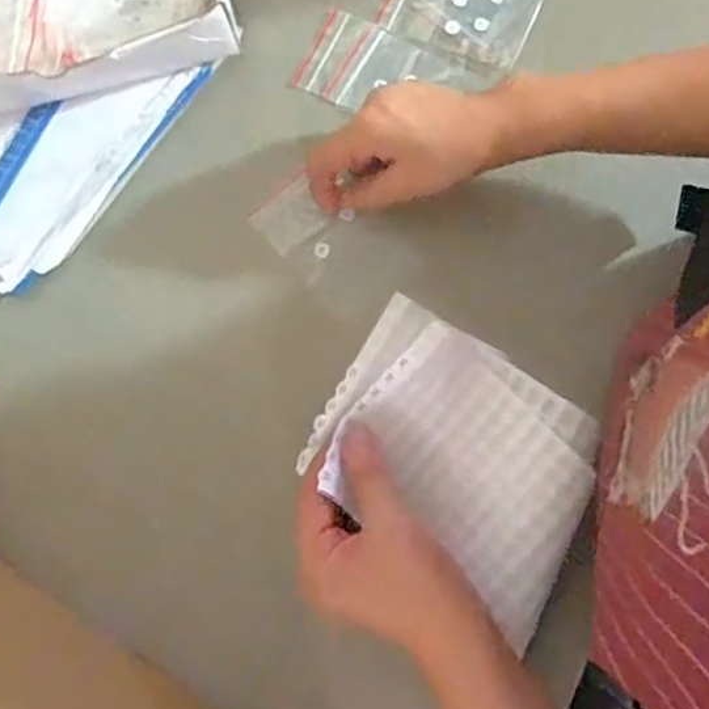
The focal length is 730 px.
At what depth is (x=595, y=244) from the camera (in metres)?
0.494

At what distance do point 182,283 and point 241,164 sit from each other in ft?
0.306

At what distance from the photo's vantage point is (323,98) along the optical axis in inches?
20.36

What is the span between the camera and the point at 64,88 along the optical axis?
1.678 ft

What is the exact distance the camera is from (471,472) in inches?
18.20

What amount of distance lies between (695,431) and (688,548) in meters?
0.045

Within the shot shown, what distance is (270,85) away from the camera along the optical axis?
1.713ft

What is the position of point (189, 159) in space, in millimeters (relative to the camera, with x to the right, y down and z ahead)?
(-117, -140, 511)

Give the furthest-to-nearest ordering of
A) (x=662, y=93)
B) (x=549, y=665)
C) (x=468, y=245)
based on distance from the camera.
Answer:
(x=468, y=245) → (x=549, y=665) → (x=662, y=93)

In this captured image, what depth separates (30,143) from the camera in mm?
519

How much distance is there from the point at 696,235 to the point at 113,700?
44.2cm

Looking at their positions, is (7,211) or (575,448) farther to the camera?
(7,211)

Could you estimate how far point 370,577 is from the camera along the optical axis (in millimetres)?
424

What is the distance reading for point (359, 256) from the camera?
1.670ft

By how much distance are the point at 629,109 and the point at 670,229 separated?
113 millimetres

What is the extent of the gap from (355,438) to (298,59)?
28.3 centimetres

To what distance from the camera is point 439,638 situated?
0.418 meters

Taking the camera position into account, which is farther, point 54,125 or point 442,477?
point 54,125

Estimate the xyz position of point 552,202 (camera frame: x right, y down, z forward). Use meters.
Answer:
(0.141, -0.109, 0.502)

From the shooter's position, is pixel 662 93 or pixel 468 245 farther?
pixel 468 245

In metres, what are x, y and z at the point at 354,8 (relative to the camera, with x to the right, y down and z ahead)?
(-0.001, -0.264, 0.525)

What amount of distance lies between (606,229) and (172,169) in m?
0.308

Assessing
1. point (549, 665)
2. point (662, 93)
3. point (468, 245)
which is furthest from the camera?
point (468, 245)
